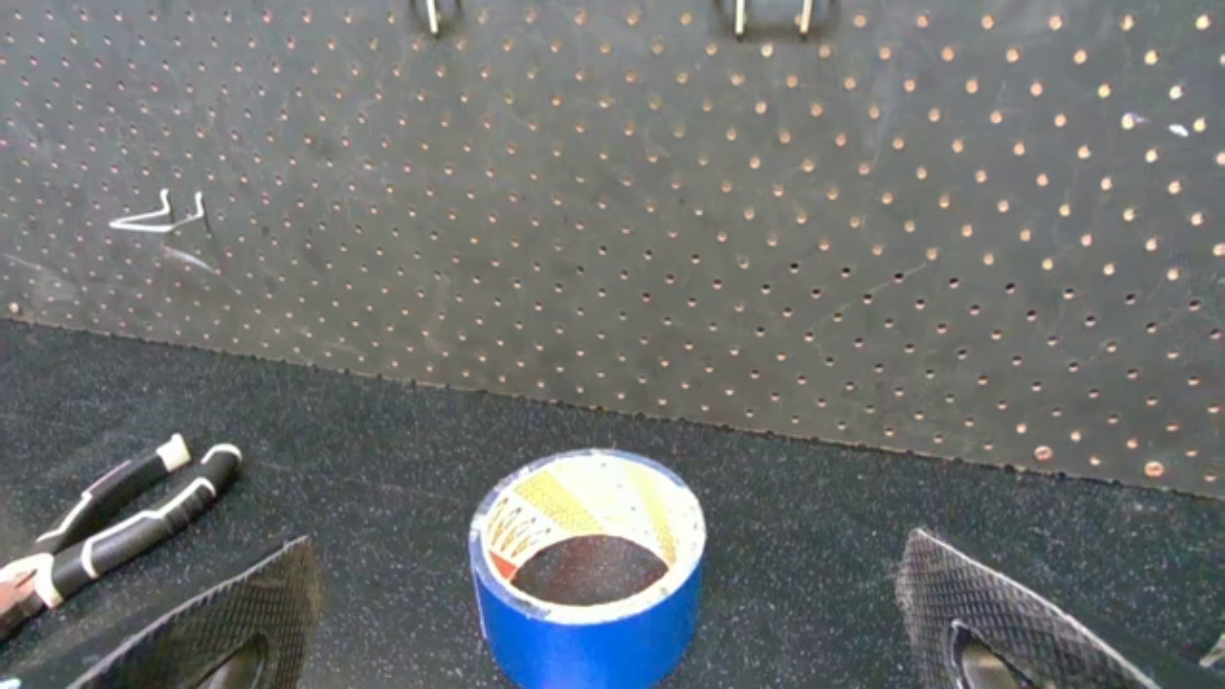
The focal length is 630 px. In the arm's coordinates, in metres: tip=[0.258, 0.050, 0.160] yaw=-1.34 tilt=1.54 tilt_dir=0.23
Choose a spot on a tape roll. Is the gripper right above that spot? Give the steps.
Tape roll: pixel (588, 525)
Going straight down, the gripper lands: below the picture
Error right in the picture: about -0.013 m
Error up in the picture: about 0.145 m
Picture right, in the arm's axes = (cos(yaw), sin(yaw)) = (cos(-1.34), sin(-1.34)) = (0.229, -0.973)
Picture up, in the arm's axes = (-sin(yaw), cos(yaw)) = (0.973, 0.229)
Move = error right * picture right + error up * picture up = -0.013 * (0.229, -0.973) + 0.145 * (0.973, 0.229) = (0.138, 0.046) m
Target = tip + move = (0.258, 0.050) + (0.138, 0.046) = (0.396, 0.096) m
Distance to move = sqrt(0.138^2 + 0.046^2) = 0.145 m
Lined up (within 0.02 m)? 0.145 >= 0.02, so no
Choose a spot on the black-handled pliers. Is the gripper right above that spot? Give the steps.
Black-handled pliers: pixel (79, 552)
Going straight down, the gripper lands: below the picture
Error right in the picture: about -0.243 m
Error up in the picture: about 0.123 m
Picture right, in the arm's axes = (cos(yaw), sin(yaw)) = (cos(-1.34), sin(-1.34)) = (0.229, -0.973)
Picture up, in the arm's axes = (-sin(yaw), cos(yaw)) = (0.973, 0.229)
Move = error right * picture right + error up * picture up = -0.243 * (0.229, -0.973) + 0.123 * (0.973, 0.229) = (0.064, 0.265) m
Target = tip + move = (0.258, 0.050) + (0.064, 0.265) = (0.322, 0.315) m
Distance to move = sqrt(0.064^2 + 0.265^2) = 0.273 m
Lined up (within 0.02 m)? 0.273 >= 0.02, so no
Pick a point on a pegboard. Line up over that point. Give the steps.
Pegboard: pixel (848, 236)
Going straight down, the gripper lands: below the picture
Error right in the picture: about 0.115 m
Error up in the picture: about 0.230 m
Picture right, in the arm's axes = (cos(yaw), sin(yaw)) = (cos(-1.34), sin(-1.34)) = (0.229, -0.973)
Picture up, in the arm's axes = (-sin(yaw), cos(yaw)) = (0.973, 0.229)
Move = error right * picture right + error up * picture up = 0.115 * (0.229, -0.973) + 0.230 * (0.973, 0.229) = (0.250, -0.059) m
Target = tip + move = (0.258, 0.050) + (0.250, -0.059) = (0.508, -0.009) m
Distance to move = sqrt(0.250^2 + (-0.059)^2) = 0.257 m
Already lined up (within 0.02 m)? 0.257 >= 0.02, so no
